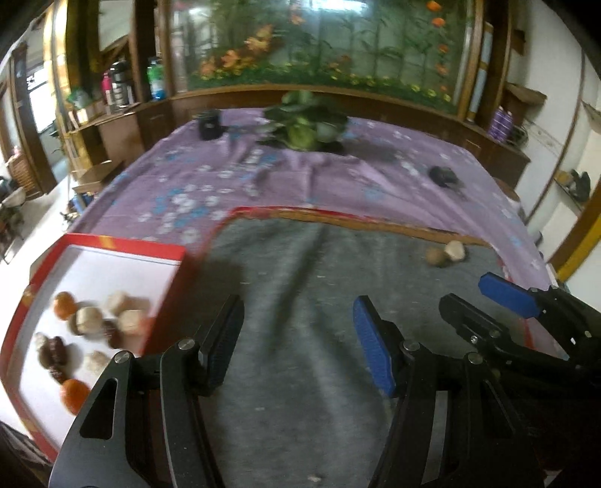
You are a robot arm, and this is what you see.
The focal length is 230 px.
Question: Camera-to-point at (179, 119) range? Roughly is fine. Say it as you would aloud.
Answer: One thousand one hundred eighty-seven millimetres.

Question: Estimate depth: the point at (404, 305). Roughly is fine. Say it as you would aloud.
Answer: Two hundred three millimetres.

Question: Which one's further back, the point at (260, 257) or the point at (455, 125)?
Answer: The point at (455, 125).

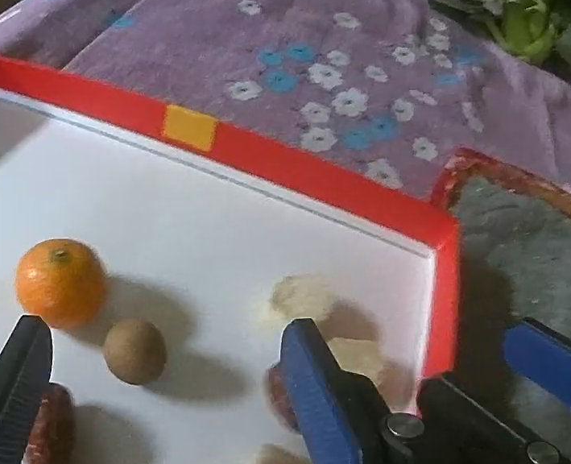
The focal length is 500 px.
Question: Camera-to-point at (25, 172) range? Roughly is fine. Say it as you would aloud.
Answer: Two hundred nine millimetres.

Question: Estimate depth: the point at (116, 305). Roughly is fine. Say it as you would aloud.
Answer: One hundred eighty millimetres.

Question: Which one's further back, the point at (341, 26) or the point at (54, 184)?
Answer: The point at (341, 26).

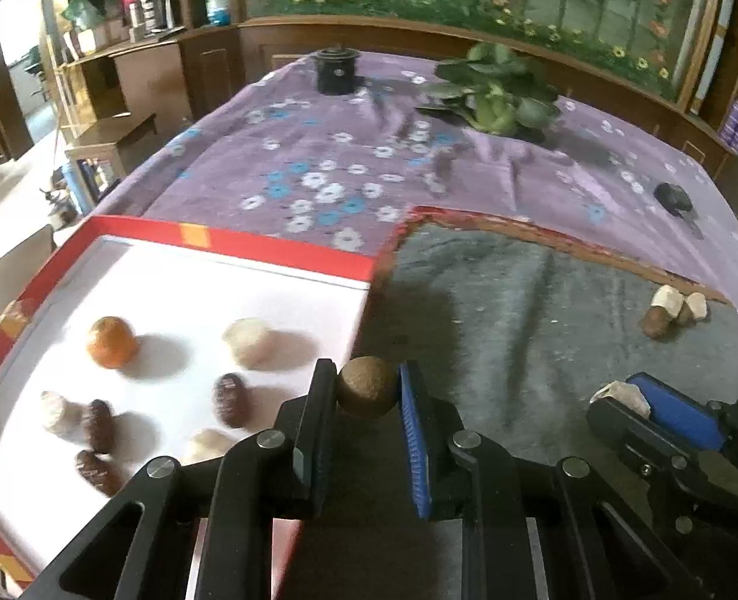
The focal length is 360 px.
Question: Camera-to-point at (521, 258) range? Roughly is fine. Say it as you would aloud.
Answer: Two hundred sixty-one millimetres.

Question: Estimate depth: the point at (63, 359). Roughly is fine. Say it as you would aloud.
Answer: One hundred eighty-one millimetres.

Question: Which one's further back, the point at (541, 372) or the point at (390, 442)?
Answer: The point at (541, 372).

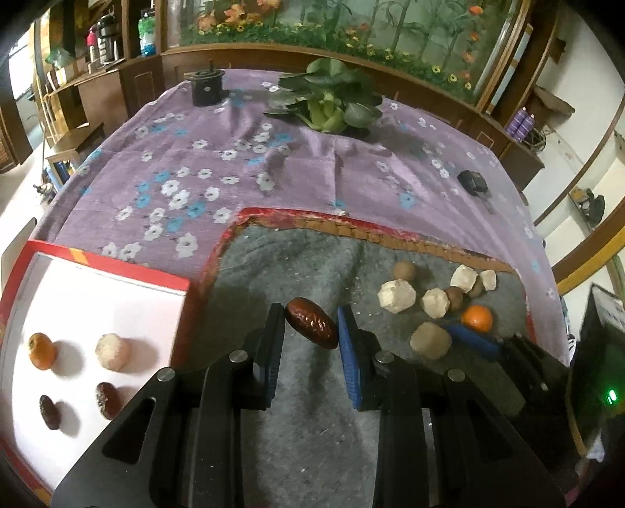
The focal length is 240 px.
Question: Camera-to-point at (249, 83) range? Roughly is fine. Say it as you would aloud.
Answer: Four hundred twenty millimetres.

Question: Estimate depth: the point at (216, 153). Roughly is fine. Say it as you would aloud.
Answer: Two hundred seventy-five millimetres.

Question: Which one's further back, the point at (120, 265) or the point at (276, 135)?
Answer: The point at (276, 135).

